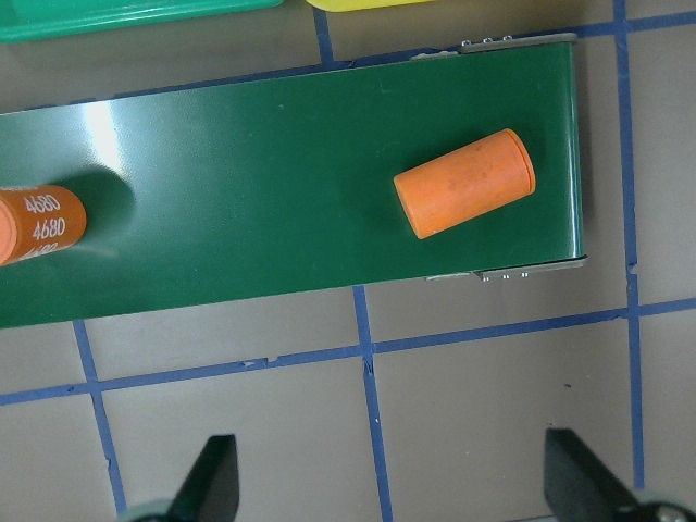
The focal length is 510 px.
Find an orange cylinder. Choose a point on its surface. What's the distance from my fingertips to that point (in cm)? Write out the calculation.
Where the fingertips would meet: pixel (387, 443), depth ≈ 16.0 cm
Orange cylinder: pixel (464, 184), depth ≈ 32.9 cm
Forward = object depth - fingertip depth = 32.9 - 16.0 = 16.9 cm
Right of the fingertips ≈ 6.3 cm
Down from the fingertips ≈ -10.8 cm
Distance = sqrt(forward^2 + right^2 + down^2) = sqrt(16.9^2 + 6.3^2 + (-10.8)^2) = 21.0 cm
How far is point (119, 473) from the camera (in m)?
0.467
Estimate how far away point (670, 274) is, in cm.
44.0
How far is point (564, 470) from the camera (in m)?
0.131
